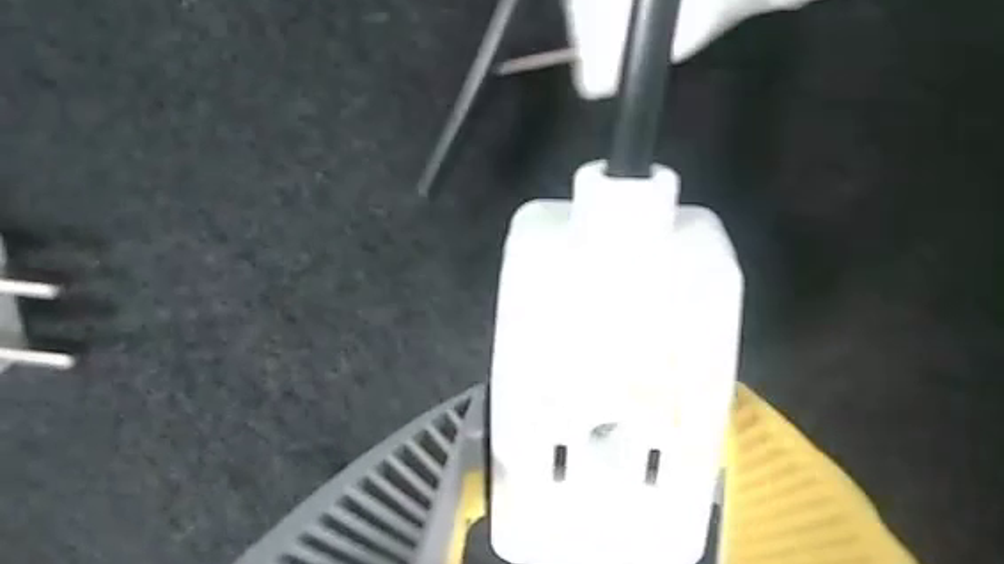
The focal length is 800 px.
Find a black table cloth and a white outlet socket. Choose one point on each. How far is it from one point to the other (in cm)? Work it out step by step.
Black table cloth: pixel (231, 84), depth ≈ 11.6 cm
White outlet socket: pixel (612, 314), depth ≈ 9.7 cm
Difference in the image plane ≈ 6.2 cm
Depth difference = 11.6 − 9.7 = 1.9 cm
Straight-line distance = √(difference in the image plane² + depth difference²) = √(6.2² + 1.9²) = 6.5 cm
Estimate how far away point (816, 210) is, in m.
0.122
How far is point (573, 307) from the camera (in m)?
0.097
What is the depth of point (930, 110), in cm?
11.6
